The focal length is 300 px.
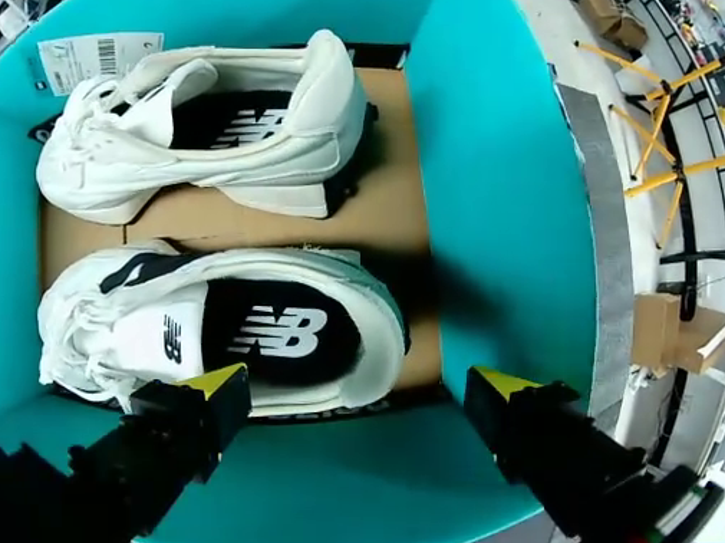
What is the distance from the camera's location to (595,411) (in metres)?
0.265

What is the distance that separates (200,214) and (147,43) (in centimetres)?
14.2

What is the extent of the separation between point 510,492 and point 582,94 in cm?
42.9

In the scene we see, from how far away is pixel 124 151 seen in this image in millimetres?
102

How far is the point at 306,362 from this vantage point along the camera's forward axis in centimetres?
16.6

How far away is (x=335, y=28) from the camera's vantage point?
0.160 m

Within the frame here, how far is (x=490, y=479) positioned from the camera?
0.355 ft

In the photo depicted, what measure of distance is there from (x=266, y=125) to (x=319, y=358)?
147 mm

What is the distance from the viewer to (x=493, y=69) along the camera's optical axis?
0.352 feet

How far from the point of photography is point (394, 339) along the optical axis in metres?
0.107

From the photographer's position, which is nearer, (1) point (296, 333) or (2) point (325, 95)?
(2) point (325, 95)

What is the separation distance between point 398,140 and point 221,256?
0.537 feet

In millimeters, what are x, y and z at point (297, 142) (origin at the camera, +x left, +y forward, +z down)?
(29, 123, -57)

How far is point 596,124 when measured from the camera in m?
0.265

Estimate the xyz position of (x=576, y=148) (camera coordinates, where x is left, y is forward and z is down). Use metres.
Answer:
(-0.073, 0.077, -0.041)

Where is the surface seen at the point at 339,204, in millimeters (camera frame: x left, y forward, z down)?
(17, 216, -49)

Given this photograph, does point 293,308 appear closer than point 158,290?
No

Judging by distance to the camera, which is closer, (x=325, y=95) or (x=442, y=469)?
(x=325, y=95)

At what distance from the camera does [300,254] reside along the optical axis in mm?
137

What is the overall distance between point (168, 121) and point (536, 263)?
0.565 ft

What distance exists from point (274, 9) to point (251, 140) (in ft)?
0.303

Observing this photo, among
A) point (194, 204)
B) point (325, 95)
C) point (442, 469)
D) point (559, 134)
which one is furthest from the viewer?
point (194, 204)

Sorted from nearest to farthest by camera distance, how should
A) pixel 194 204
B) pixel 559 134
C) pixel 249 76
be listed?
pixel 559 134
pixel 249 76
pixel 194 204
